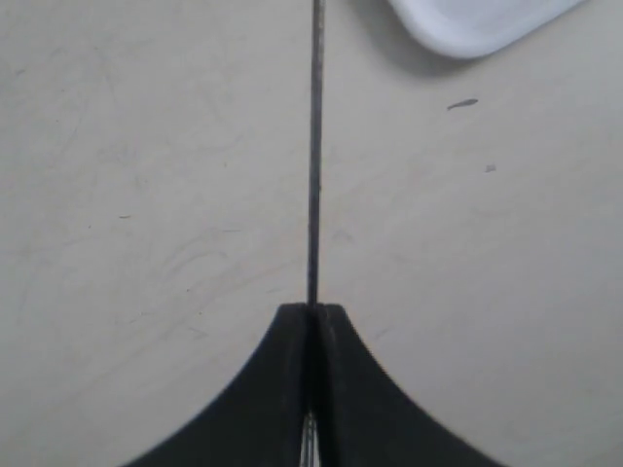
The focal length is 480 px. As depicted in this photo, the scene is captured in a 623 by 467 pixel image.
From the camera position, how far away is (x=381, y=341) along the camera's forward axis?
0.719ft

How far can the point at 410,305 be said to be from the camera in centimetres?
21.9

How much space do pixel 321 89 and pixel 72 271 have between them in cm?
14.3

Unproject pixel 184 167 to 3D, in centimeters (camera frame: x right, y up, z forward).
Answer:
(-5.8, 2.0, 22.3)

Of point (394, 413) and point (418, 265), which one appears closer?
point (394, 413)

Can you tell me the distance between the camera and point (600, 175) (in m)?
0.217

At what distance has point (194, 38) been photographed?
22.3cm

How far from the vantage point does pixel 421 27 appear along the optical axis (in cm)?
21.1

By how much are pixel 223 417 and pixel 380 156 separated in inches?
6.57

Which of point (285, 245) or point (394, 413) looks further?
point (285, 245)

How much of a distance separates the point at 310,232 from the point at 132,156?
0.089 meters

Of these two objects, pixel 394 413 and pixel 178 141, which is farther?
pixel 178 141

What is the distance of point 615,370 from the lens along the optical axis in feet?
0.707

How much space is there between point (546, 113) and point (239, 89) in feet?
0.458

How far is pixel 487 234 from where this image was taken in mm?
218

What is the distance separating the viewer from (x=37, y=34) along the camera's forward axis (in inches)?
8.88

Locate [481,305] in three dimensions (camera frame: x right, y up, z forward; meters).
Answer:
(0.078, -0.042, 0.218)

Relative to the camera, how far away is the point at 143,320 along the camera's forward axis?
8.77 inches

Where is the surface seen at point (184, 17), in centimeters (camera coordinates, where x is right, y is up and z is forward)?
(-5.8, 9.0, 22.4)

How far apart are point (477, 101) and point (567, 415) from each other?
14.6 cm

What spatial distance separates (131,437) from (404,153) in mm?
181
